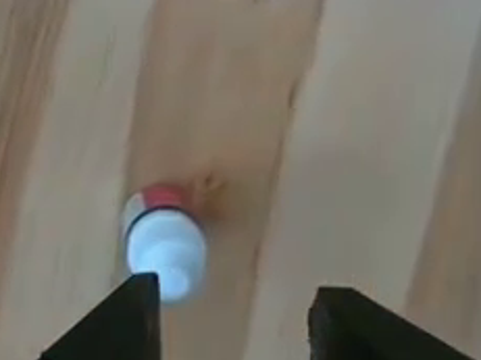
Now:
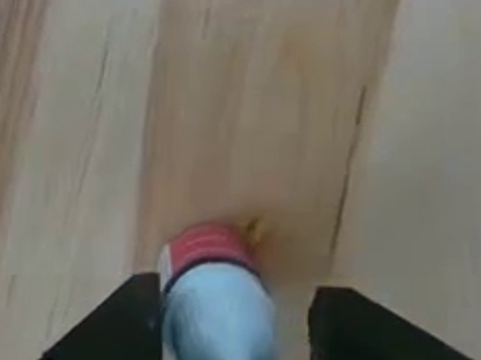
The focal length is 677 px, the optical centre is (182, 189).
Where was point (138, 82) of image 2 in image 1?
[130, 74]
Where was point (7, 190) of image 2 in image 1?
[30, 152]
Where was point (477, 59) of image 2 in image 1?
[377, 63]
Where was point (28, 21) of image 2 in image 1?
[50, 27]
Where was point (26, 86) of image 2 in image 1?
[47, 75]
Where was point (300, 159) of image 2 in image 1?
[248, 133]
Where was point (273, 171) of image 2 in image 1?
[228, 142]
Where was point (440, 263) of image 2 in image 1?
[349, 211]
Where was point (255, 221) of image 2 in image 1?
[214, 178]
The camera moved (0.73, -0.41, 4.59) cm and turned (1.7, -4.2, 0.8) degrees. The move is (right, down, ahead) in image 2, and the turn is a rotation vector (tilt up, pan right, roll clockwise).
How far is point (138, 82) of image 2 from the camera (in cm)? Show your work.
Same point in image 1: (130, 74)
Lens distortion: small
Corrected for the turn = (130, 74) rotated by (-1.7, 4.2, -0.8) degrees = (178, 95)
Disparity in x = 178 - 138 = 40 px
Pixels from centre = 178 - 182 = -4 px
Depth = (focal length × move right - pixels from centre × move ahead) / disparity = (677 × 0.73 - (-4) × 4.59) / 40 = (494.21 - (-18.36)) / 40 = 512.57 / 40 = 12.8 cm
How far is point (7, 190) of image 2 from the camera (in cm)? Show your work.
Same point in image 1: (30, 152)
Lens distortion: small
Corrected for the turn = (30, 152) rotated by (-1.7, 4.2, -0.8) degrees = (81, 174)
Disparity in x = 81 - 7 = 74 px
Pixels from centre = 81 - 182 = -101 px
Depth = (focal length × move right - pixels from centre × move ahead) / disparity = (677 × 0.73 - (-101) × 4.59) / 74 = (494.21 - (-463.59)) / 74 = 957.8 / 74 = 12.9 cm
